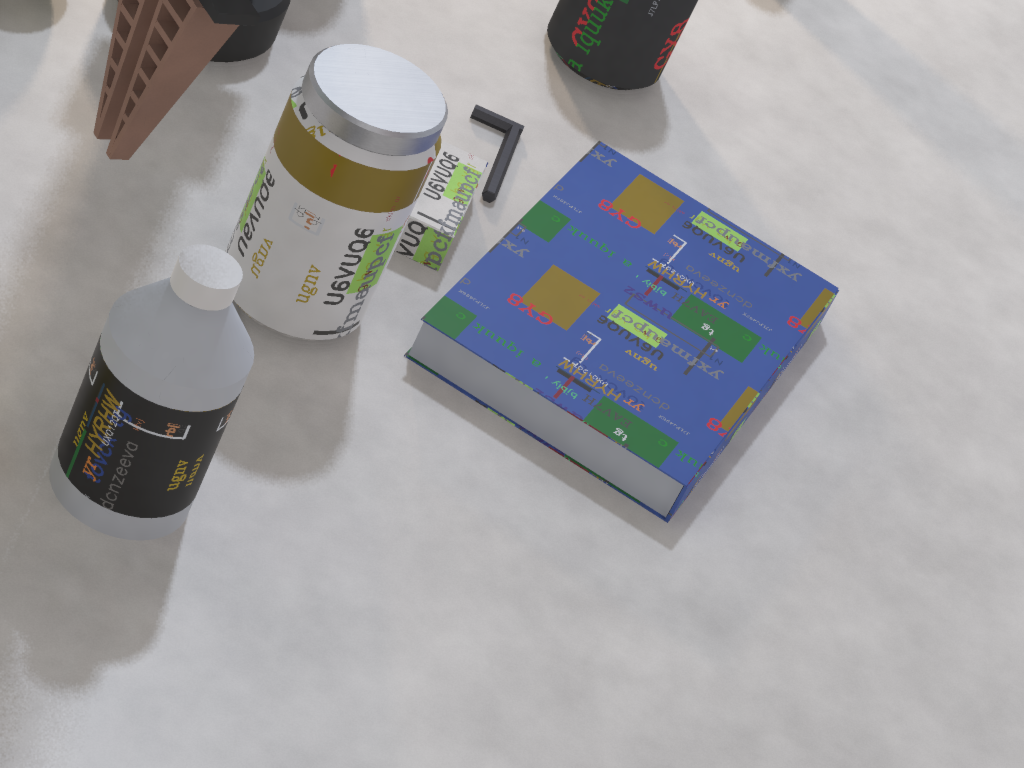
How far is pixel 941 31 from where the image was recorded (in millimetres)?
2142

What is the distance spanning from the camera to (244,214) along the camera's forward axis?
1.617m

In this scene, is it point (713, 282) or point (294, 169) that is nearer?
point (294, 169)

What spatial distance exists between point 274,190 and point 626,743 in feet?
1.085

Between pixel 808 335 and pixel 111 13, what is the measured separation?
1.425 feet

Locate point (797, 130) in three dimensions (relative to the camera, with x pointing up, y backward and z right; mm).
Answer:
(158, -1974, 178)

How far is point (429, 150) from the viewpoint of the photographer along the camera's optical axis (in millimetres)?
1579

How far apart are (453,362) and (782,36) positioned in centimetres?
50.6

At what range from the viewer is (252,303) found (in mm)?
1618

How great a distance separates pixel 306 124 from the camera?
1.560 m

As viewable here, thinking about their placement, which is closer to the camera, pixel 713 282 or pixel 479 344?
pixel 479 344

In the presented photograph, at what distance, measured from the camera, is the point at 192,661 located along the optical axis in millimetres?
1430

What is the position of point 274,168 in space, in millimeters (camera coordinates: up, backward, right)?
(108, -1585, -119)

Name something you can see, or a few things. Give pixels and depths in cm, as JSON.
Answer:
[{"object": "hex key", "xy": [504, 149], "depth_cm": 182.1}, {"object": "book", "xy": [624, 328], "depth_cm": 170.0}]

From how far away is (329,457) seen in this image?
1572 millimetres

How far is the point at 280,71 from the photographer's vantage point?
180.9cm

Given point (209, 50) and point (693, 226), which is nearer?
point (209, 50)

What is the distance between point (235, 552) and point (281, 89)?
0.390m
